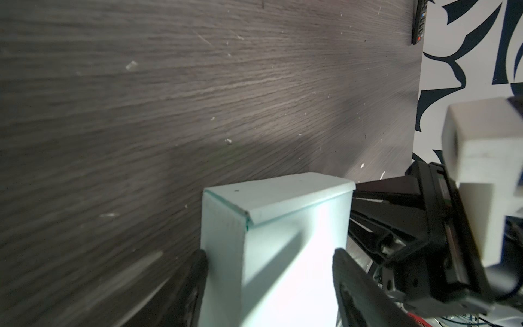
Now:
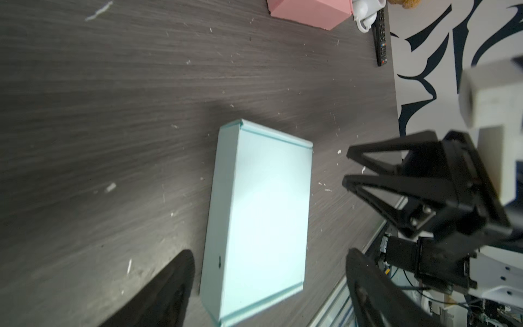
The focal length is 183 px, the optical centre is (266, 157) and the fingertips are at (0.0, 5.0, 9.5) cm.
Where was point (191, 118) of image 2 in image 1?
[148, 186]
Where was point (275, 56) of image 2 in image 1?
[301, 38]
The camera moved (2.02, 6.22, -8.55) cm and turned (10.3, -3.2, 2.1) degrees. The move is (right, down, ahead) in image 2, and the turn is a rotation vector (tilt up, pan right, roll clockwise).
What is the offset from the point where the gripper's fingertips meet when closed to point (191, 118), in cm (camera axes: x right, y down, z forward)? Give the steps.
Match in image 1: (148, 186)
Lens distortion: small
Corrected for the turn = (148, 186) rotated by (-10.3, 3.2, -2.1) degrees = (159, 224)
Disparity in y = 224 - 118 = 106 px
Pixels from centre = 224 - 157 = 67 px
Depth = (focal length * move down - pixels from centre * move ahead) / disparity = (183 * 6.22 - 67 * (-8.55)) / 106 = (1138.26 - (-572.85)) / 106 = 1711.11 / 106 = 16.1 cm
Right of the camera ≈ -6.6 cm
Down from the camera ≈ -3.2 cm
From the fingertips = (right, down, depth) - fingertips = (-6.6, -3.2, 16.1) - (0.0, 5.0, 9.5) = (-6.6, -8.2, 6.6) cm
Is that point where the fingertips would close? no
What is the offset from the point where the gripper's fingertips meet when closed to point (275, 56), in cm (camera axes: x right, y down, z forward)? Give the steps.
Match in image 1: (301, 38)
Lens distortion: small
Corrected for the turn = (301, 38) rotated by (-10.3, 3.2, -2.1) degrees = (305, 78)
Disparity in x = 305 - 275 = 30 px
Pixels from centre = 305 - 266 = 39 px
Depth = (focal length * move right - pixels from centre * move ahead) / disparity = (183 * 2.02 - 39 * (-8.55)) / 30 = (369.66 - (-333.45)) / 30 = 703.11 / 30 = 23.4 cm
Right of the camera ≈ 1.2 cm
Down from the camera ≈ -12.1 cm
From the fingertips = (right, down, depth) - fingertips = (1.2, -12.1, 23.4) - (0.0, 5.0, 9.5) = (1.2, -17.1, 13.9) cm
Is that point where the fingertips would close? no
